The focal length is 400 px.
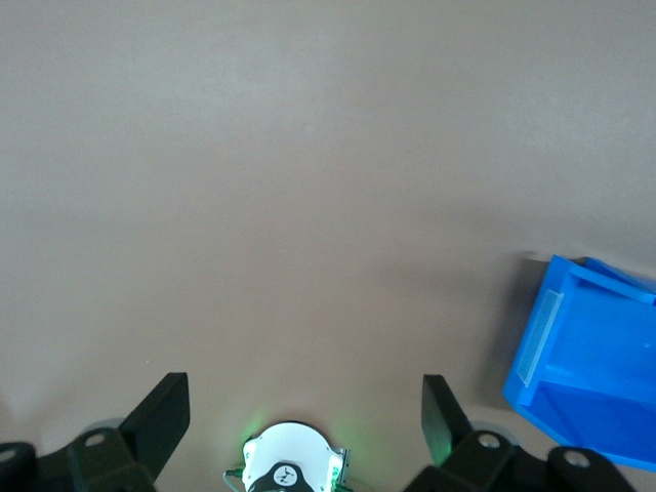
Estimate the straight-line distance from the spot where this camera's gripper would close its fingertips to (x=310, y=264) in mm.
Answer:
464

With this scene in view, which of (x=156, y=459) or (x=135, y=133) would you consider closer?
(x=156, y=459)

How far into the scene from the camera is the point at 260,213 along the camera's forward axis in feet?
2.019

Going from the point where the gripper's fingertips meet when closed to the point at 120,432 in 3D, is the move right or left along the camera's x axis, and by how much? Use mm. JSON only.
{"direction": "left", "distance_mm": 51}

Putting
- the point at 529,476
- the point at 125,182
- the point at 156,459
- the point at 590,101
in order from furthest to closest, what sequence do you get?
the point at 125,182 > the point at 590,101 > the point at 156,459 > the point at 529,476

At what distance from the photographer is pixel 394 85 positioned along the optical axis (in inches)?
21.51

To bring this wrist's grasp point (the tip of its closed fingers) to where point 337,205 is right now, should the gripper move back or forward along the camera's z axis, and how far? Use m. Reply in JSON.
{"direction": "forward", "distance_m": 0.434}

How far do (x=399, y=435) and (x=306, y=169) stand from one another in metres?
0.476

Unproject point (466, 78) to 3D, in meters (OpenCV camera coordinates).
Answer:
(0.183, -0.232, 0.533)

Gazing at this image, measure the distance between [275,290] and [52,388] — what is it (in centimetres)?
49.0

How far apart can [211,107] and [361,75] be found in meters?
0.222

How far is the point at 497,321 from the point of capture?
2.007 feet

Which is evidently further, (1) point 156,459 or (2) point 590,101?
(2) point 590,101

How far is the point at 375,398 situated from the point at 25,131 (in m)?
0.711

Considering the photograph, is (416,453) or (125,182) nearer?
(125,182)

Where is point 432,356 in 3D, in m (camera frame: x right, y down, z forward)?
(0.163, 0.171, 0.640)

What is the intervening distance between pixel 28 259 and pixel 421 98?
0.699m

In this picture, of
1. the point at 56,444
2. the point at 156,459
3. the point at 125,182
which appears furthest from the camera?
the point at 56,444

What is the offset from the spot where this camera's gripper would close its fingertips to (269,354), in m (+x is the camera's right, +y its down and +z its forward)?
(-0.095, 0.114, 0.510)

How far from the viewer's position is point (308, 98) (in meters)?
0.564

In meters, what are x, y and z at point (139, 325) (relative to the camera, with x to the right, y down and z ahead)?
(-0.334, 0.131, 0.690)

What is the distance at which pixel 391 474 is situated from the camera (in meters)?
0.709

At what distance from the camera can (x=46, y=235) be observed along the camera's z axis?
664 mm

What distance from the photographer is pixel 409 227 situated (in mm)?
593

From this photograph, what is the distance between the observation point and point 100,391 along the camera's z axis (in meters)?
0.735

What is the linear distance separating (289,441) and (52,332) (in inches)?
18.46

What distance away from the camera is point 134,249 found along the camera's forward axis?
0.655m
